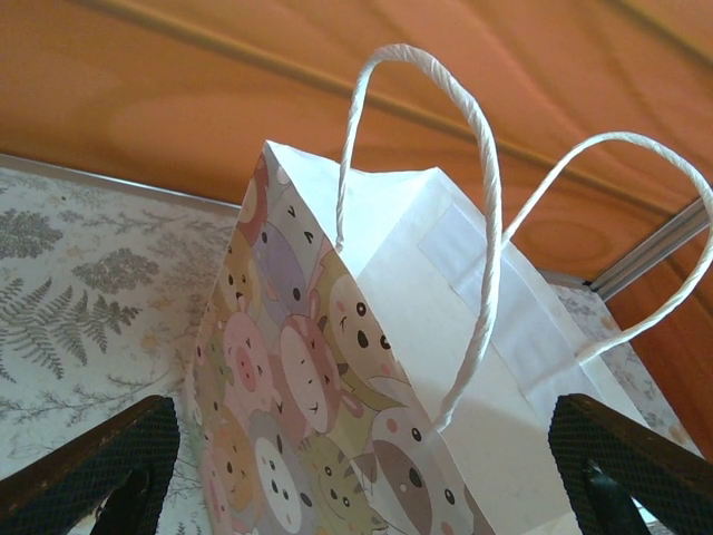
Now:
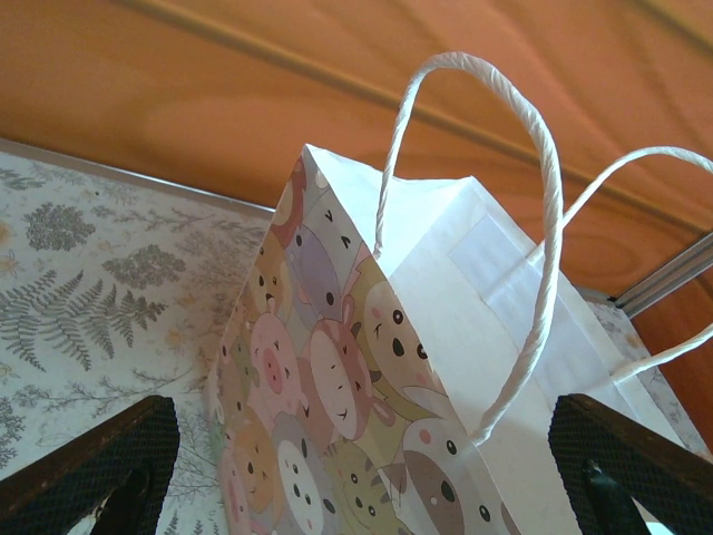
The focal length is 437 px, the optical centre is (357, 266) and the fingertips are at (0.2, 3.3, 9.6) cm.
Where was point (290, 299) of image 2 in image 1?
[259, 296]
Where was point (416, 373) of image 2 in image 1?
[380, 364]
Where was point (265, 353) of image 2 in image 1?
[238, 352]
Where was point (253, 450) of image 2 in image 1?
[231, 450]
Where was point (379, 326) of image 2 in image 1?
[344, 318]
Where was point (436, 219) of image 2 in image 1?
[404, 211]
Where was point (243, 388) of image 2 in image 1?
[219, 388]
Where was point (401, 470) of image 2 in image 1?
[371, 460]
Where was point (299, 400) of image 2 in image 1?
[272, 397]
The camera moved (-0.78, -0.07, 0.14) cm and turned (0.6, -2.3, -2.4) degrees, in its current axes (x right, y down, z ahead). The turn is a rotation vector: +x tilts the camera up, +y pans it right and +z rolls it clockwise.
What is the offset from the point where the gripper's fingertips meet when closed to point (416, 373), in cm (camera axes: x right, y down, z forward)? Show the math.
Same point in image 1: (380, 364)
Lens distortion: small
Without the rotation = (380, 364) rotated by (-0.6, 2.3, 2.4) degrees = (393, 370)
Disparity in x = 393 - 416 = -23 px
Pixels from centre = 393 - 357 = 36 px
Depth = (focal length * move right - pixels from centre * move ahead) / disparity = (437 * (-0.78) - 36 * 0.14) / (-23) = (-340.86 - 5.04) / (-23) = -345.9 / (-23) = 15.0 cm
Right of the camera = (x - centre x) * depth / focal length = (416 - 357) * 15.0 / 437 = 2.0 cm
Down from the camera = (y - centre y) * depth / focal length = (373 - 266) * 15.0 / 437 = 3.7 cm
From the fingertips = (right, down, depth) - fingertips = (2.0, 3.7, 15.0) - (0.2, 3.3, 9.6) = (1.8, 0.4, 5.4) cm
Between the fingers? no
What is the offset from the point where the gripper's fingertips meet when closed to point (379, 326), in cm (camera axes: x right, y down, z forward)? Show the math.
Same point in image 1: (344, 318)
Lens distortion: small
Without the rotation = (344, 318) rotated by (-0.6, 2.3, 2.4) degrees = (359, 322)
Disparity in x = 359 - 379 = -20 px
Pixels from centre = 359 - 357 = 2 px
Depth = (focal length * move right - pixels from centre * move ahead) / disparity = (437 * (-0.78) - 2 * 0.14) / (-20) = (-340.86 - 0.28) / (-20) = -341.14 / (-20) = 17.1 cm
Right of the camera = (x - centre x) * depth / focal length = (379 - 357) * 17.1 / 437 = 0.9 cm
Down from the camera = (y - centre y) * depth / focal length = (326 - 266) * 17.1 / 437 = 2.3 cm
From the fingertips = (right, down, depth) - fingertips = (0.9, 2.3, 17.1) - (0.2, 3.3, 9.6) = (0.7, -1.0, 7.5) cm
Between the fingers? no
